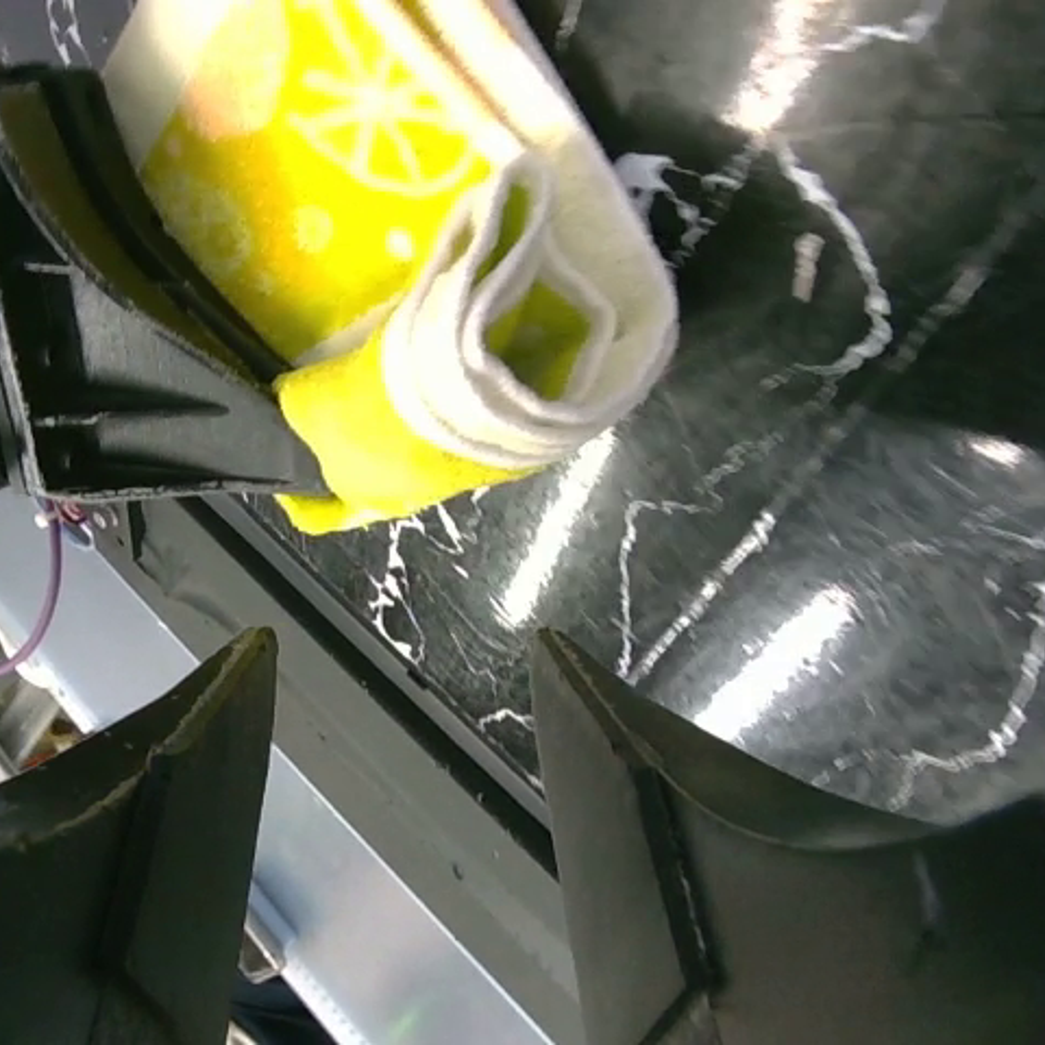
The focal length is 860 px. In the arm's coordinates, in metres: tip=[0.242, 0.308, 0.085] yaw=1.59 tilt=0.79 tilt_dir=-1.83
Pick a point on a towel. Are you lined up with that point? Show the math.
Towel: at (382, 173)
Where the gripper would land if lowered straight down: (641, 463)
Gap right in the picture ≈ -0.063 m
Gap up in the picture ≈ 0.054 m
Picture right, in the arm's axes = (cos(yaw), sin(yaw)) = (cos(1.59), sin(1.59)) = (-0.019, 1.000)
Picture up, in the arm's axes = (-sin(yaw), cos(yaw)) = (-1.000, -0.019)
Move = gap right * picture right + gap up * picture up = -0.063 * (-0.019, 1.000) + 0.054 * (-1.000, -0.019) = (-0.053, -0.064) m
Goal = tip + move = (0.242, 0.308) + (-0.053, -0.064) = (0.189, 0.244) m
Distance to move = sqrt((-0.053)^2 + (-0.064)^2) = 0.083 m
Lined up (within 0.02 m)? 0.083 >= 0.02, so no
